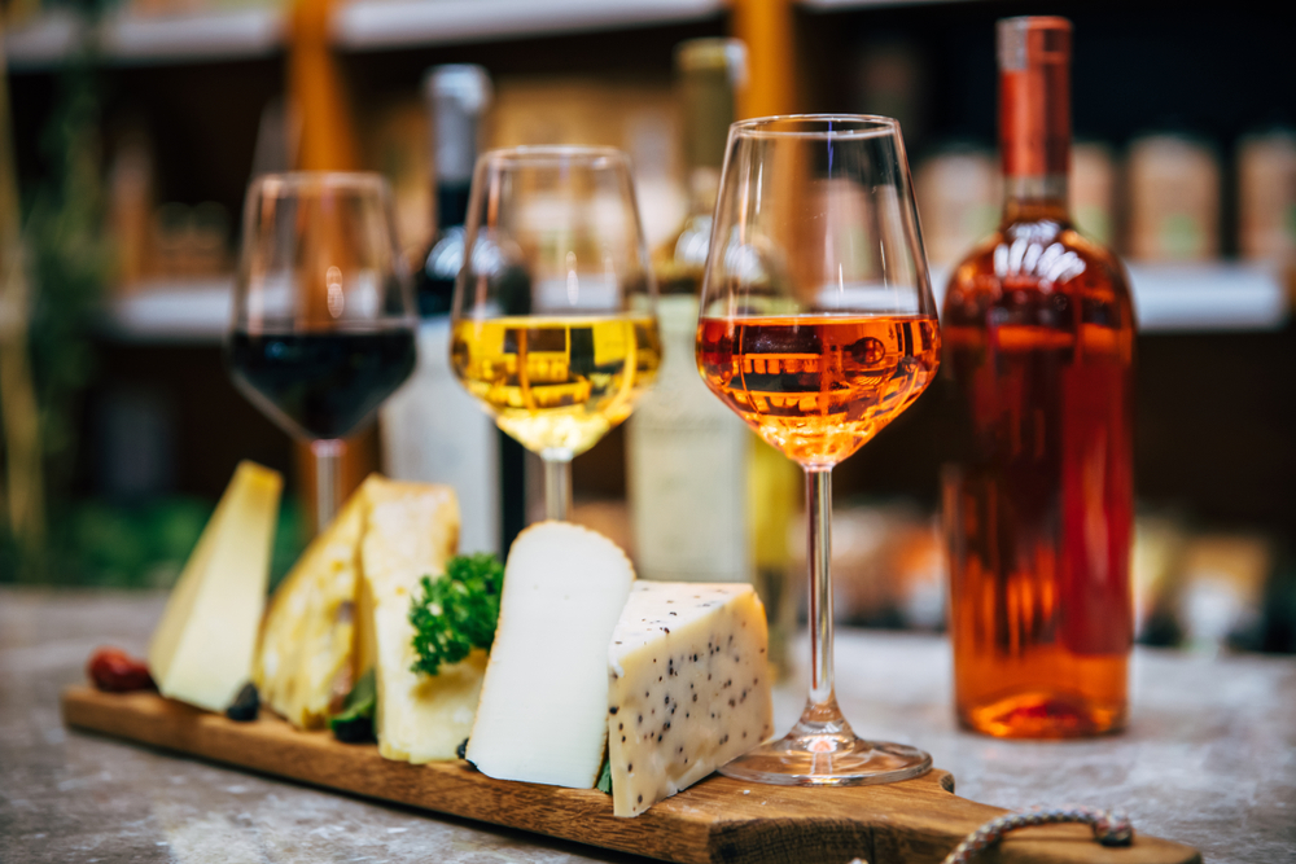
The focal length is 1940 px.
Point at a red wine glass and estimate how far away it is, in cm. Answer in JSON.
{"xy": [322, 310], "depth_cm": 85.8}
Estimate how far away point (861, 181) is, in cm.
68.3
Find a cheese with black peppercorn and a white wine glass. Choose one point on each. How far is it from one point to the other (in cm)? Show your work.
Cheese with black peppercorn: pixel (683, 688), depth: about 66.8 cm
White wine glass: pixel (817, 359), depth: about 67.2 cm
Difference across the image: about 12.3 cm
Depth difference = 67.2 - 66.8 = 0.4 cm
Distance = sqrt(difference across the image^2 + depth difference^2) = sqrt(12.3^2 + 0.4^2) = 12.3 cm
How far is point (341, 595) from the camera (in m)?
0.756
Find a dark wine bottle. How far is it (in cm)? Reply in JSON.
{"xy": [433, 391], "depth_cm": 89.3}
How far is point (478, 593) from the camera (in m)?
0.713
